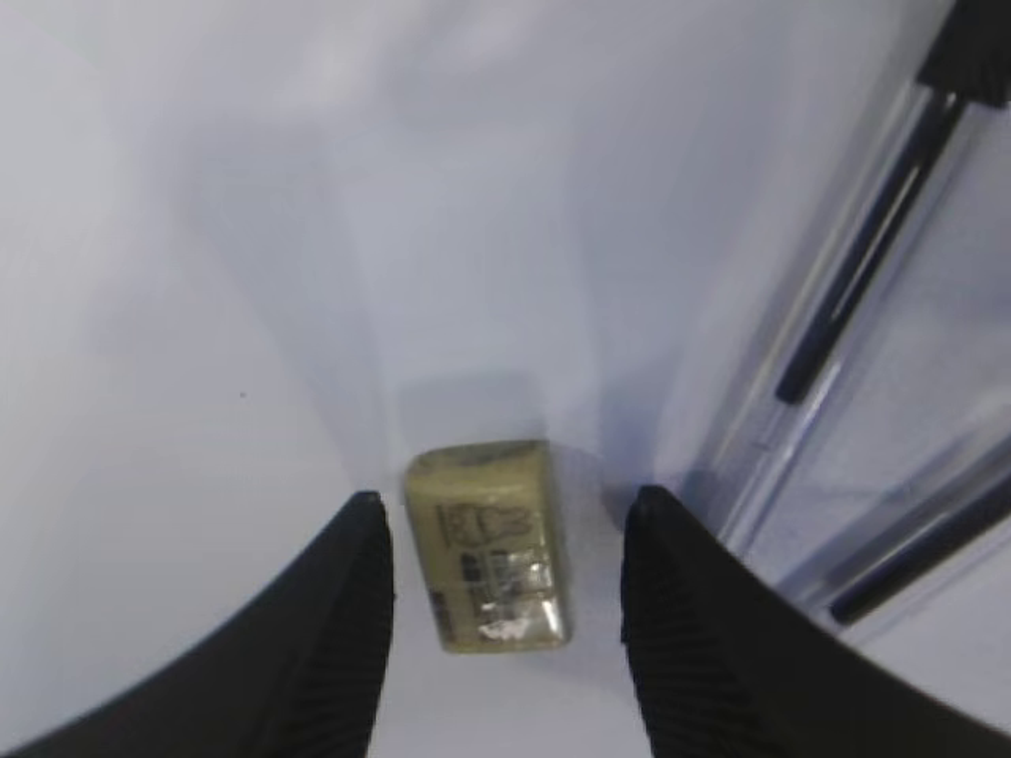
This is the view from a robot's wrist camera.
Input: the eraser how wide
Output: 2.3 cm
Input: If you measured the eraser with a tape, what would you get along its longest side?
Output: 3.3 cm
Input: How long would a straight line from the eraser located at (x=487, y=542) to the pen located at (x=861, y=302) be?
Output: 6.5 cm
